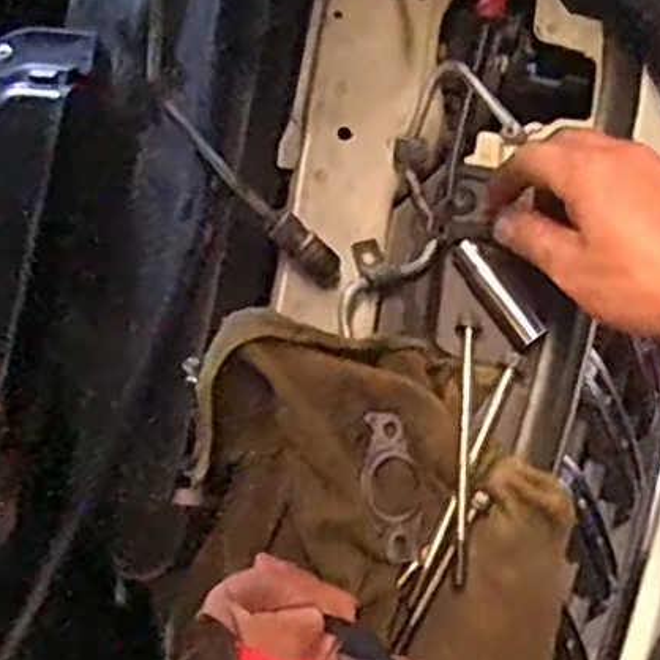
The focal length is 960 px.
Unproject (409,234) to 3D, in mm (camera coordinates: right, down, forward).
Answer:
(43, -51, 509)

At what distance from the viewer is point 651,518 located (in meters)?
0.630

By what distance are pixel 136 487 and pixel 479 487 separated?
0.552 feet

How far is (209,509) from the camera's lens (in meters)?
0.460

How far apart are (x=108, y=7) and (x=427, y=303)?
0.228 meters

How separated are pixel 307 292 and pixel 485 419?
11.3 centimetres

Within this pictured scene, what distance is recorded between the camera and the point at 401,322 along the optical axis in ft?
1.639

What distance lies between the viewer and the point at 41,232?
461mm

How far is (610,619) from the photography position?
1.976ft

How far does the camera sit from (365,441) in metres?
0.471

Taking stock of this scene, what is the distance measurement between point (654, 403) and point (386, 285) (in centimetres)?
23.6

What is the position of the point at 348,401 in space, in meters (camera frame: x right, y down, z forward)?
(0.009, 0.034, 0.461)

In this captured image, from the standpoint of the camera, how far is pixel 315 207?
0.499 meters

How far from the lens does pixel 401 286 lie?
496 millimetres

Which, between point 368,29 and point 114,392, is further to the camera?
point 368,29

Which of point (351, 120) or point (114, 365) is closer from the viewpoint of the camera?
point (114, 365)

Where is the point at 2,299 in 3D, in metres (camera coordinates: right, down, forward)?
(-0.152, -0.015, 0.458)

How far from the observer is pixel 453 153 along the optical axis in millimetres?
515

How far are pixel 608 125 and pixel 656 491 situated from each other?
10.05 inches

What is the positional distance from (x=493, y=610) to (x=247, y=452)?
157 mm
